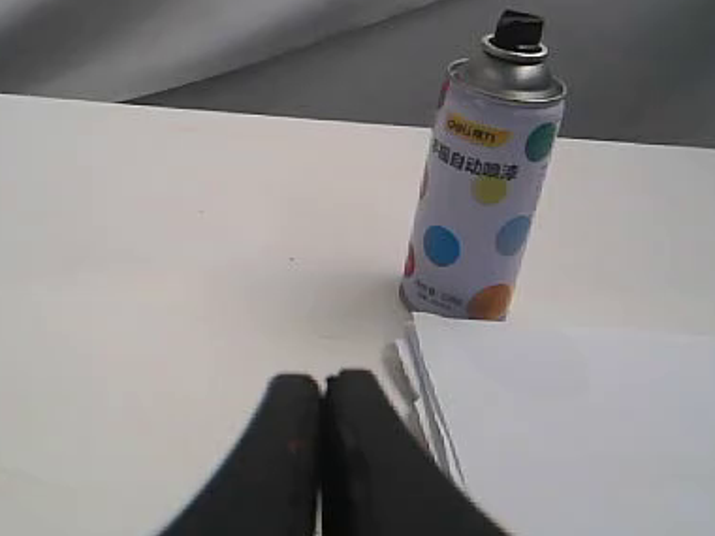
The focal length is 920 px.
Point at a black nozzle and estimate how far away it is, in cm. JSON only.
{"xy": [520, 31], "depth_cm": 43.0}
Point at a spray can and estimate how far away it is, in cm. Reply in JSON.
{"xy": [499, 111], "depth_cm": 42.8}
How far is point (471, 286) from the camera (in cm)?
47.2
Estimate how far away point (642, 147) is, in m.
0.759
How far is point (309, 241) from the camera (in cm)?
55.0
